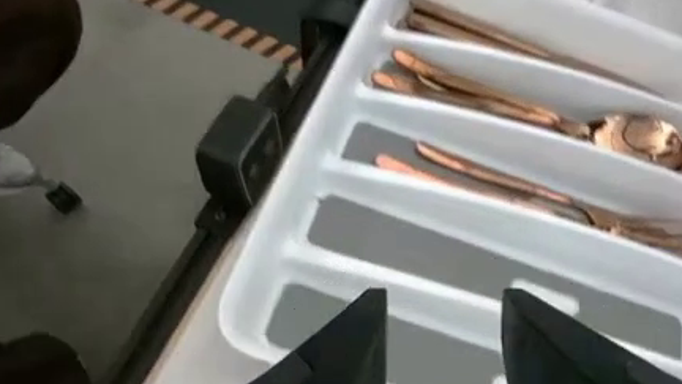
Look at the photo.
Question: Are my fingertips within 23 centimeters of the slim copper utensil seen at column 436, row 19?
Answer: No.

